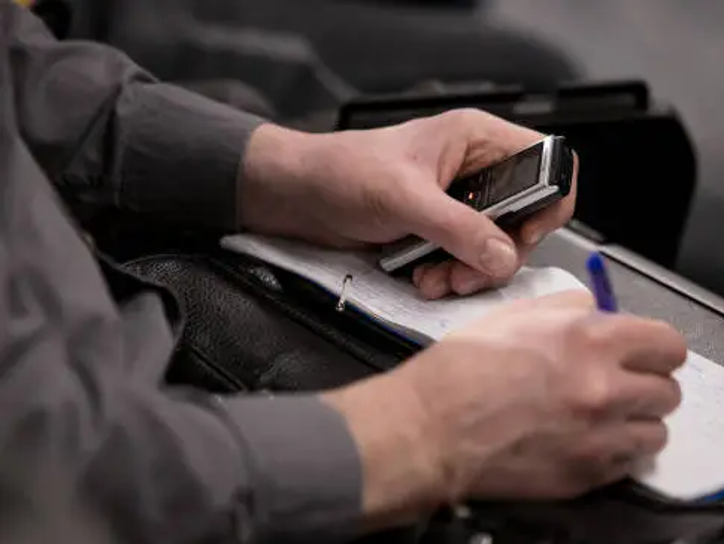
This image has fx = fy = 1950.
[request] What depth does the camera see the black phone at pixel (497, 198) at? [centimetres]
[reply] 90.6
[request] What is the depth value of the spiral notebook at pixel (711, 392)? [centimetres]
[reply] 84.9
